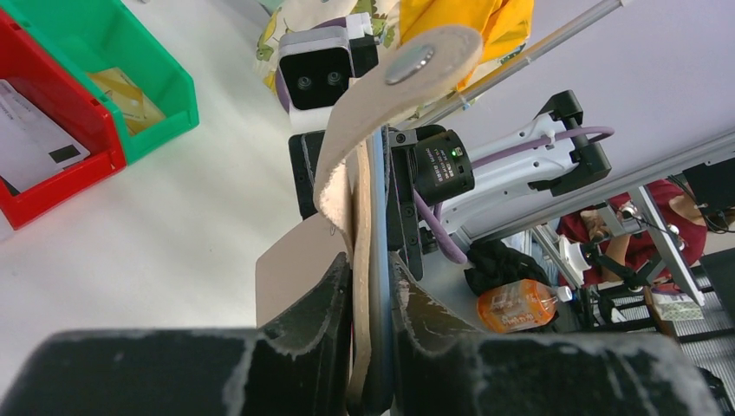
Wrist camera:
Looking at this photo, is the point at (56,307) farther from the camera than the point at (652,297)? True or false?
false

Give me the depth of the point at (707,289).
Estimated at 3.803 m.

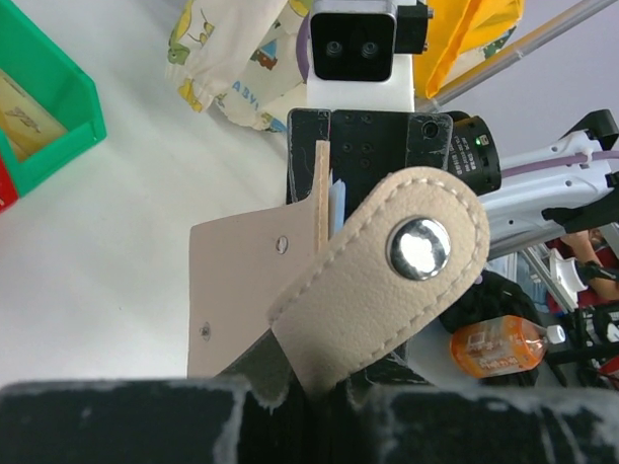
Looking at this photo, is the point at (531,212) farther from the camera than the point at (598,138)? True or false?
true

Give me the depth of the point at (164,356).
Estimated at 0.474 m.

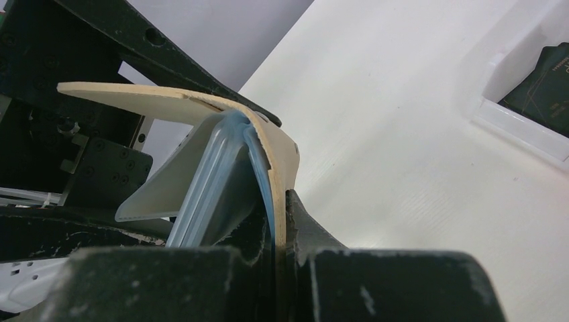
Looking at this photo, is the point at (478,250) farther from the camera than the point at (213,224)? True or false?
true

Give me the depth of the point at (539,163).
Estimated at 0.309 m.

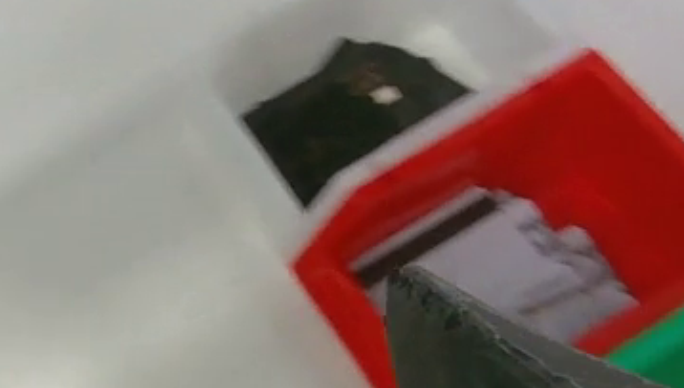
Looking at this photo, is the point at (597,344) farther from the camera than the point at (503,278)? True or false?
false

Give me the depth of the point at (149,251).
Estimated at 0.475 m.

